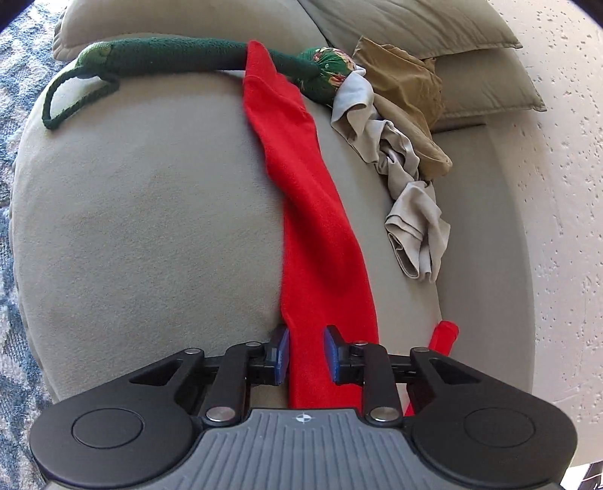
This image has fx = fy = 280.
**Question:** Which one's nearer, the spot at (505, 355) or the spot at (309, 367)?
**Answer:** spot at (309, 367)

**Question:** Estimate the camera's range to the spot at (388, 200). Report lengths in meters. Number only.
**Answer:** 0.390

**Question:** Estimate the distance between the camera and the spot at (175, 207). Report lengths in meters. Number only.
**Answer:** 0.119

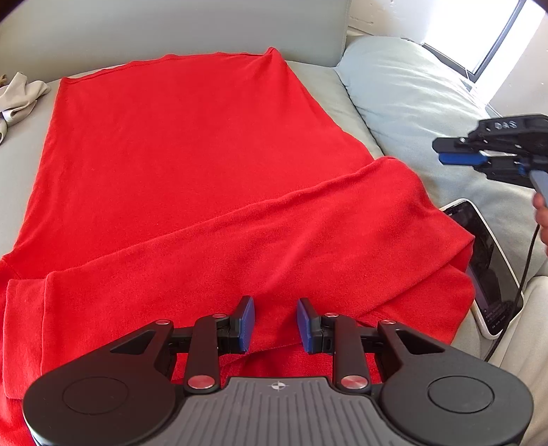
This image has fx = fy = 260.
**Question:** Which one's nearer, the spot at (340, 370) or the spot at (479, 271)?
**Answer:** spot at (340, 370)

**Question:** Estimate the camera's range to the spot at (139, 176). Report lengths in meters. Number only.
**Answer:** 0.218

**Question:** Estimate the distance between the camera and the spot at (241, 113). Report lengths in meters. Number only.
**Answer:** 0.306

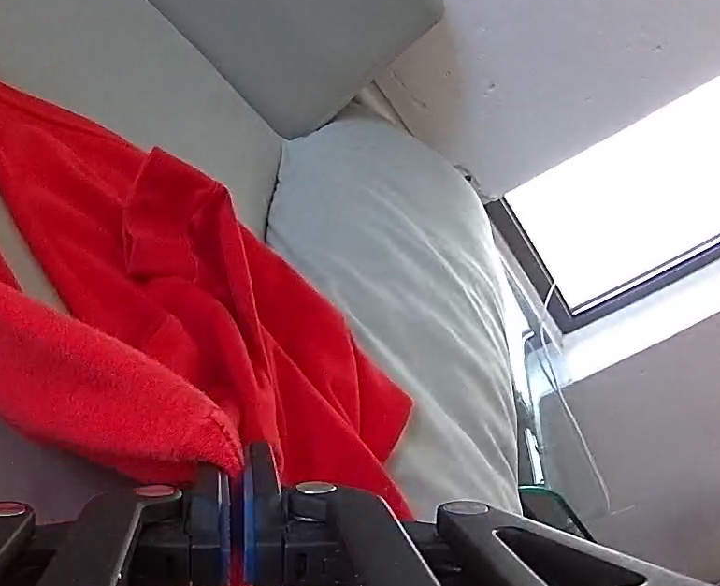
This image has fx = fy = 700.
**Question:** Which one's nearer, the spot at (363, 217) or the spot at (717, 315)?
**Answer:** spot at (363, 217)

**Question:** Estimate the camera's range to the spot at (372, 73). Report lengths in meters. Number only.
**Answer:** 0.770

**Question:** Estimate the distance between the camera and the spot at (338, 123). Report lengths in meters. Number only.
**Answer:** 0.792

